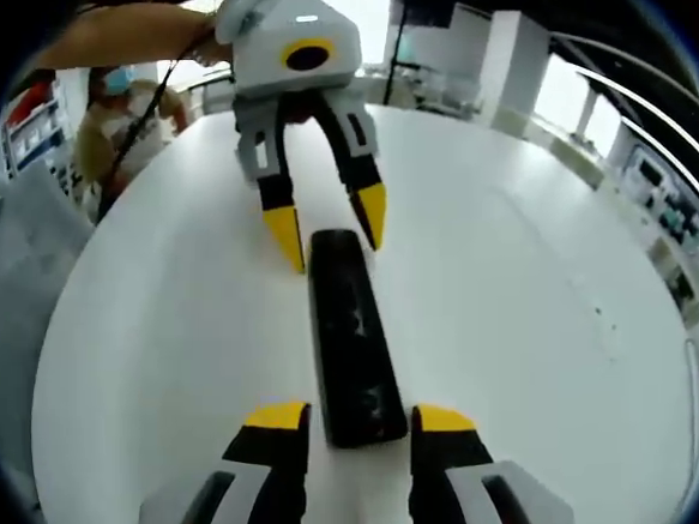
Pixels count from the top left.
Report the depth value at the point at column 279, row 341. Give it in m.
0.147 m

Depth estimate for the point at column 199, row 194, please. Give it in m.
0.254 m

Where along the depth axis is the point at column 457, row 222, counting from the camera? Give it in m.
0.248 m

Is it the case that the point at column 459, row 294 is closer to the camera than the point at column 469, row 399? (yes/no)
no

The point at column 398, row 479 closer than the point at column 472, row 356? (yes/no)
yes

